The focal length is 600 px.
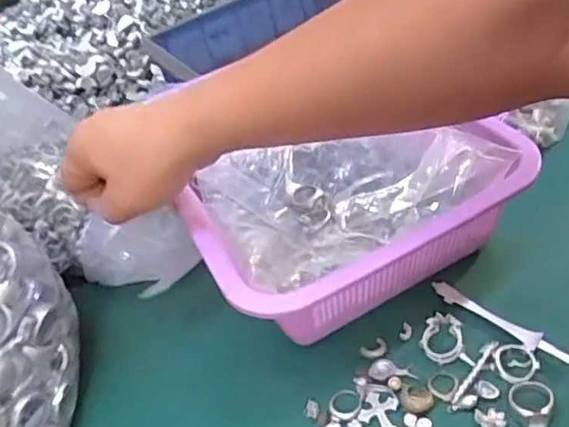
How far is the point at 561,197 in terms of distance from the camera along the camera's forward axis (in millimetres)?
453

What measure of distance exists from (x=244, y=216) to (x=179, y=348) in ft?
0.35

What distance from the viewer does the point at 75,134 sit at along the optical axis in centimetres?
36.6

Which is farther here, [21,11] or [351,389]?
[21,11]

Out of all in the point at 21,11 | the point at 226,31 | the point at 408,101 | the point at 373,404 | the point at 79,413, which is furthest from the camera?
the point at 21,11

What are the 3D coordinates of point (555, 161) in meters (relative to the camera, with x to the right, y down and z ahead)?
(0.224, -0.043, 0.477)

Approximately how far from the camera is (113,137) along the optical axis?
0.36 metres

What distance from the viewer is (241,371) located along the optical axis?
1.307 feet

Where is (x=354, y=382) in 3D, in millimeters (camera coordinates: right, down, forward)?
(44, 104, 374)

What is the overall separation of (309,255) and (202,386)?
0.361 feet

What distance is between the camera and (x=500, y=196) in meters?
0.36

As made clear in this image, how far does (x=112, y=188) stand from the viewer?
35.9 centimetres

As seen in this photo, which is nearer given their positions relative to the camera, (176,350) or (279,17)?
(176,350)

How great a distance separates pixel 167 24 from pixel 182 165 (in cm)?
45.6

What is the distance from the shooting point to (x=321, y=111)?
328 millimetres

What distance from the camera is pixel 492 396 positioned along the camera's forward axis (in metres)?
0.34

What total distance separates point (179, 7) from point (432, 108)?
53.4 cm

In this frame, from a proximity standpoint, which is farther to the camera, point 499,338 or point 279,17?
point 279,17

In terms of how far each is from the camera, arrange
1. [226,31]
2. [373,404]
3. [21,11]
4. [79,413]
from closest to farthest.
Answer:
[373,404] → [79,413] → [226,31] → [21,11]

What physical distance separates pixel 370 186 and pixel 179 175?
0.517ft

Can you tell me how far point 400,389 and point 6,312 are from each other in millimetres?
227

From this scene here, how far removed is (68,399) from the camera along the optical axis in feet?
1.30

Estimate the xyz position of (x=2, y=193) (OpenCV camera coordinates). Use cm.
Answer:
(-20.6, -1.5, 46.4)
